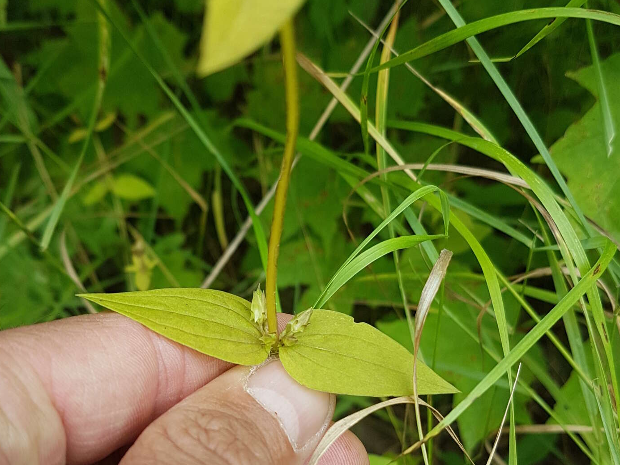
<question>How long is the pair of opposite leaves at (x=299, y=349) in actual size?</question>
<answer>About 0.075m.</answer>
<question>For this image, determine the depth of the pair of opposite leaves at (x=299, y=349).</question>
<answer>About 0.169m.</answer>
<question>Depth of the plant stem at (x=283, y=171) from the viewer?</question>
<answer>About 0.142m.</answer>
